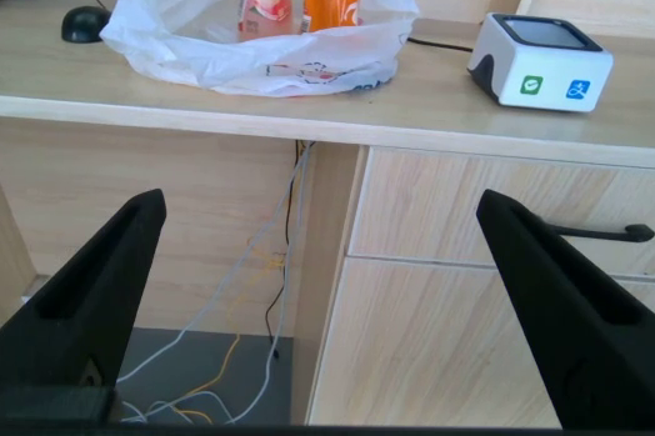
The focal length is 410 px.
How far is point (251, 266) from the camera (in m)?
1.129
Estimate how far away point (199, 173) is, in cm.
95.4
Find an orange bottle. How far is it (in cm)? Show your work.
Pixel: (338, 10)
Edges: (305, 9), (358, 9)
Span in pixels = 358 - 305 = 53 px
Actual span ~ 5.4 cm
Depth = focal length * actual span / span in pixels = 410 * 5.4 / 53 = 41.8 cm
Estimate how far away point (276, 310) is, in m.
1.233
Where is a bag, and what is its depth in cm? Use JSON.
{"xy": [196, 23], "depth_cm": 52.3}
